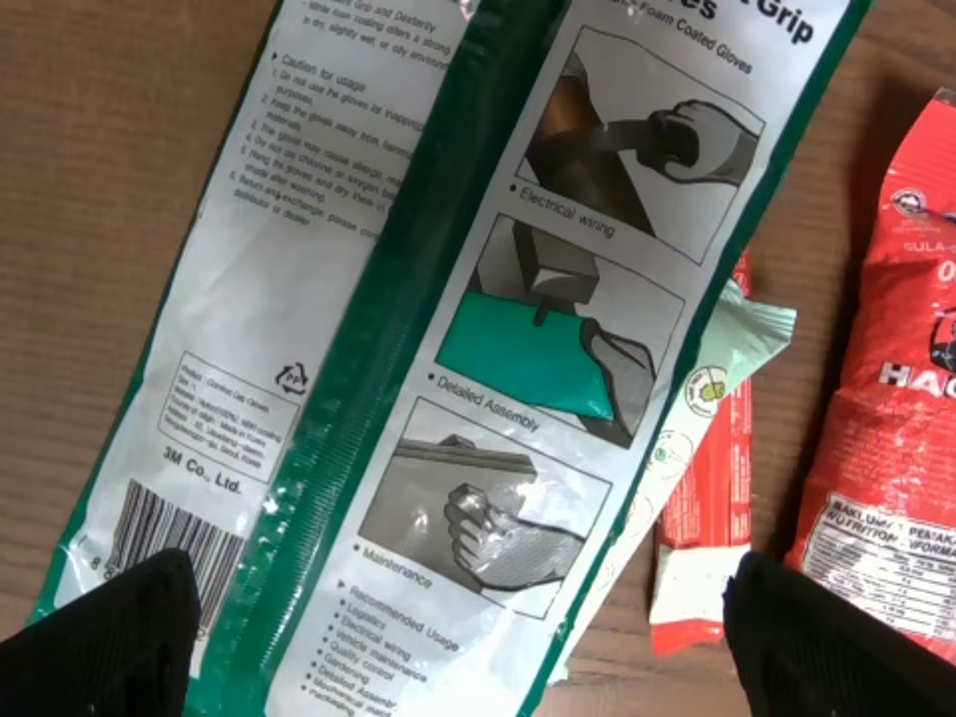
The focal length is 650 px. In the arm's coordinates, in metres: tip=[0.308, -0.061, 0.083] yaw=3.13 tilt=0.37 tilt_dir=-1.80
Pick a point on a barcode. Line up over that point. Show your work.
Barcode: pixel (158, 526)
Going straight down, the gripper lands at: (432, 483)
Offset right in the image ≈ -0.068 m
Offset up in the image ≈ -0.016 m
Image right, in the arm's axes = (cos(yaw), sin(yaw)) = (cos(3.13), sin(3.13)) = (-1.000, 0.012)
Image up, in the arm's axes = (-sin(yaw), cos(yaw)) = (-0.012, -1.000)
Move = offset right × image right + offset up × image up = -0.068 × (-1.000, 0.012) + (-0.016) × (-0.012, -1.000) = (0.068, 0.015) m
Goal = tip + move = (0.308, -0.061) + (0.068, 0.015) = (0.376, -0.046) m
Length of the move = √(0.068² + 0.015²) = 0.070 m
Lined up before the move (within 0.02 m)? 0.070 ≥ 0.02, so no
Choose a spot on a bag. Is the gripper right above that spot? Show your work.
Bag: pixel (455, 397)
Going straight down, the gripper lands at: (432, 483)
Offset right in the image ≈ 0.006 m
Offset up in the image ≈ 0.020 m
Image right, in the arm's axes = (cos(yaw), sin(yaw)) = (cos(3.13), sin(3.13)) = (-1.000, 0.012)
Image up, in the arm's axes = (-sin(yaw), cos(yaw)) = (-0.012, -1.000)
Move = offset right × image right + offset up × image up = 0.006 × (-1.000, 0.012) + 0.020 × (-0.012, -1.000) = (-0.006, -0.020) m
Goal = tip + move = (0.308, -0.061) + (-0.006, -0.020) = (0.302, -0.081) m
Length of the move = √((-0.006)² + (-0.020)²) = 0.021 m
Lined up (within 0.02 m)? 0.021 ≥ 0.02, so no
